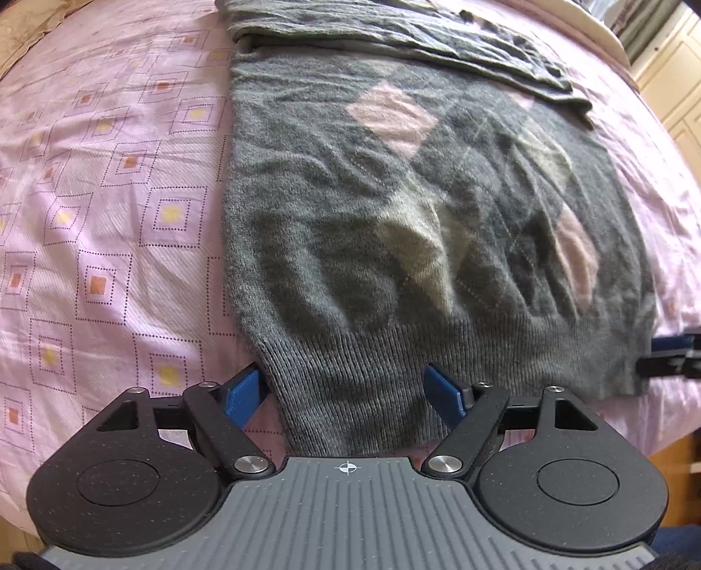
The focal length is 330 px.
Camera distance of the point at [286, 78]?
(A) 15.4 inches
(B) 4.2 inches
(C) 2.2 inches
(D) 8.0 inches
D

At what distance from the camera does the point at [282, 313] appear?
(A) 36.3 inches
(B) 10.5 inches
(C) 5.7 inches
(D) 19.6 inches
C

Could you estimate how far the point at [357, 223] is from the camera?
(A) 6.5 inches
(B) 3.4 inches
A

